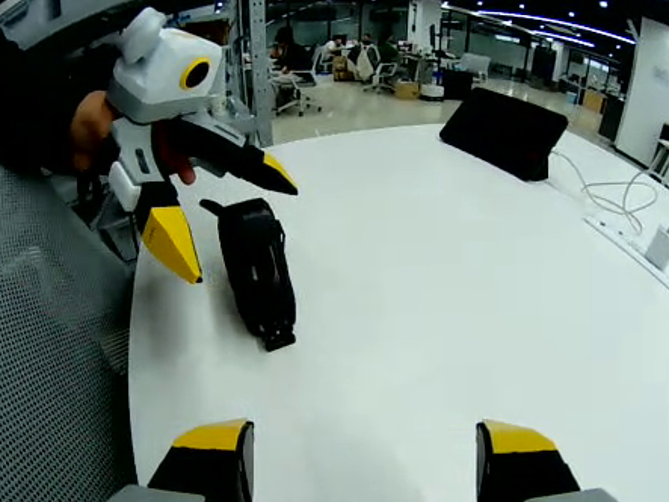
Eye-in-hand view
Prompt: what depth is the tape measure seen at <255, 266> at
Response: 0.221 meters.

